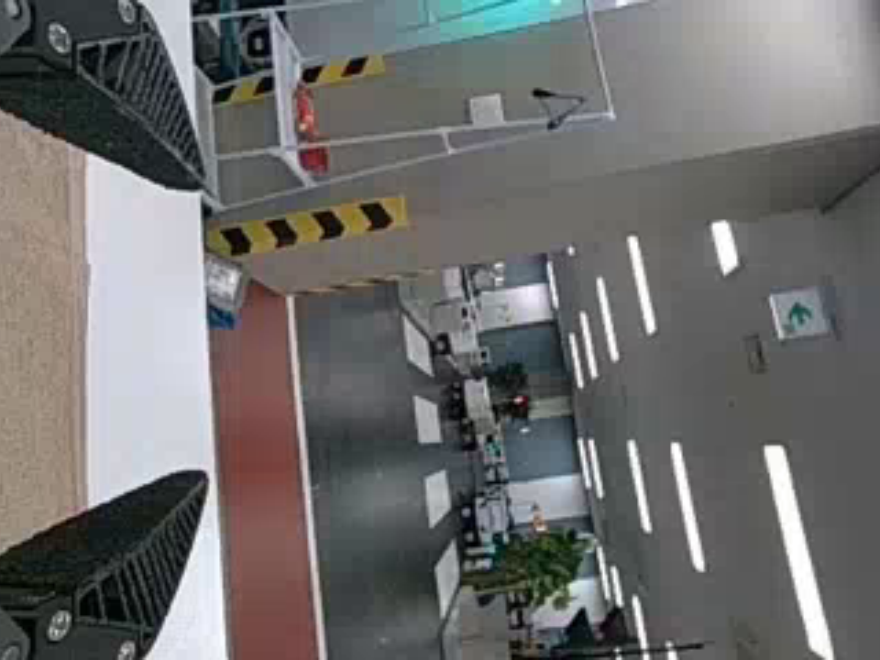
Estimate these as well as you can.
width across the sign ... 24 centimeters
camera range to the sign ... 288 centimeters
